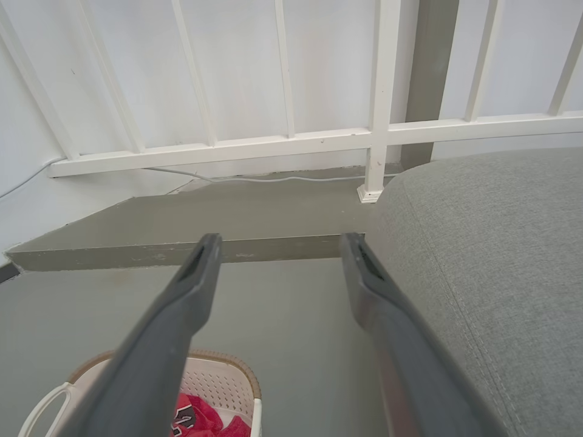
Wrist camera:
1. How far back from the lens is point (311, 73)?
I'd say 84.9 centimetres.
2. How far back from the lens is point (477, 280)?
I'd say 25.1 centimetres.
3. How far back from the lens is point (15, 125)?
I'd say 65.4 centimetres.
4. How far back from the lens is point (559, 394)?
I'd say 17.4 centimetres.
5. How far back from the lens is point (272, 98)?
I'd say 89.1 centimetres.
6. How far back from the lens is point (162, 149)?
I'd say 73.4 centimetres.
